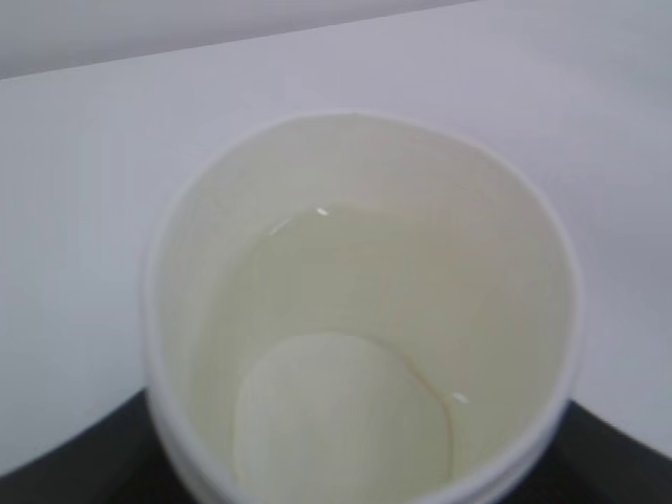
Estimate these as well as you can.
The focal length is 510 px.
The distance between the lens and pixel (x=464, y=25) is 41.4 centimeters.
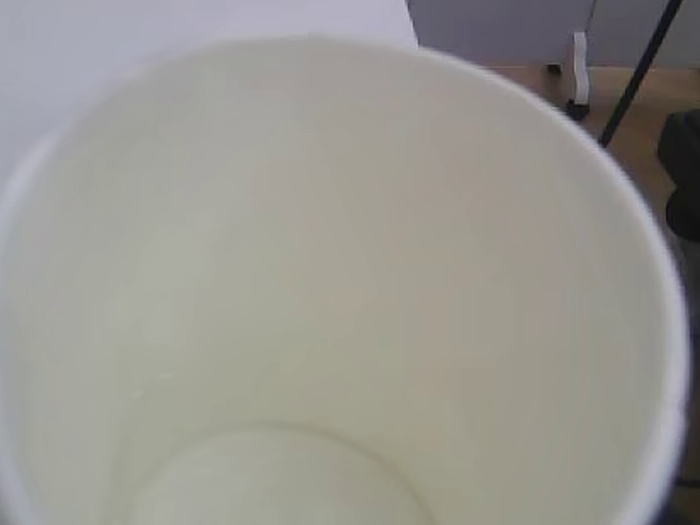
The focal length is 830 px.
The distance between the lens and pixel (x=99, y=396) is 11.7 centimeters.
